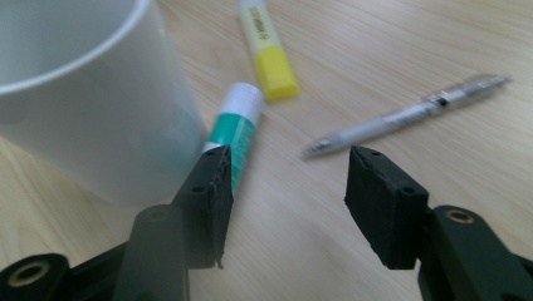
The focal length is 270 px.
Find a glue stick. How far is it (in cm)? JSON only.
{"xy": [235, 134], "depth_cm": 15.4}
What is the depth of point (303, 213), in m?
0.151
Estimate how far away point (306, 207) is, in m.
0.152
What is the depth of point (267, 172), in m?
0.166
